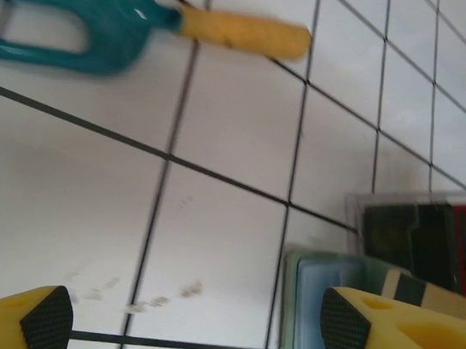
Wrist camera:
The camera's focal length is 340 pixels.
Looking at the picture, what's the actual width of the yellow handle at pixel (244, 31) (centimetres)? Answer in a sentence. From the image, the width of the yellow handle at pixel (244, 31) is estimated at 2.2 cm.
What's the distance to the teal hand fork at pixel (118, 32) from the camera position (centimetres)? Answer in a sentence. Looking through the camera, the teal hand fork at pixel (118, 32) is about 17.7 cm away.
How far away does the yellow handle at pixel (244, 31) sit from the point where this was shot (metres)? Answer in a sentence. The yellow handle at pixel (244, 31) appears at a camera distance of 0.209 m.
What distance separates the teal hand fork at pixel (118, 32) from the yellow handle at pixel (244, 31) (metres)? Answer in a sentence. The direct distance between the teal hand fork at pixel (118, 32) and the yellow handle at pixel (244, 31) works out to 0.080 m.
